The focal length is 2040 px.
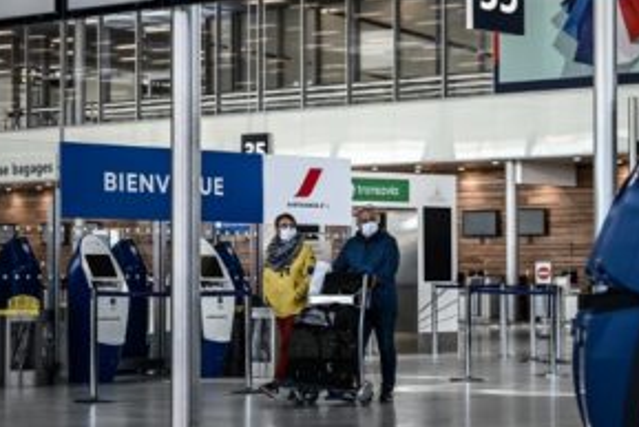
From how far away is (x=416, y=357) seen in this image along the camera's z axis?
27.6 m

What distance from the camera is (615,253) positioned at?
712 centimetres

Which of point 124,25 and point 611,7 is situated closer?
point 611,7

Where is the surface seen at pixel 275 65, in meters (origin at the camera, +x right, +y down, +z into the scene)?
(-0.78, -2.61, 36.04)

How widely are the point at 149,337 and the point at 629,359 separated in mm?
16597

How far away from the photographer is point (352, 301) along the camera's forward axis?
17.8 meters

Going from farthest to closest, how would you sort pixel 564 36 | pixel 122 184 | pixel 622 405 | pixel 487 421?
pixel 564 36, pixel 122 184, pixel 487 421, pixel 622 405

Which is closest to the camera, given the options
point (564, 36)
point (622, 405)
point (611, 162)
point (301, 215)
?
point (622, 405)

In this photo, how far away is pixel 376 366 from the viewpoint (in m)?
24.3

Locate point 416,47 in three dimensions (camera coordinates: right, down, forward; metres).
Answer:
(1.61, -2.74, 33.72)

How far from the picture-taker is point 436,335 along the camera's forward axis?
27.9 m

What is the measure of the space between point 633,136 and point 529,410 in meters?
5.61

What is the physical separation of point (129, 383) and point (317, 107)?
13318 millimetres

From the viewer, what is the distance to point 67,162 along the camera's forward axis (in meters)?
17.8

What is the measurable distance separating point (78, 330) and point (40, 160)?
15.8 m

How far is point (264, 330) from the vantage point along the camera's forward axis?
2325 cm

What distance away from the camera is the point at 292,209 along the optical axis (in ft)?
70.5

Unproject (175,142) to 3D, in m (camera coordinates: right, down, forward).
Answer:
(-0.69, -0.34, 9.85)

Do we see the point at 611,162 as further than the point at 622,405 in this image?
Yes

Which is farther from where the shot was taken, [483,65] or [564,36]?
[483,65]

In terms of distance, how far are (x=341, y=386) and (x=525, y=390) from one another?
8.62 ft

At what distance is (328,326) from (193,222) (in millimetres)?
8213

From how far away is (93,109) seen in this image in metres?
37.4
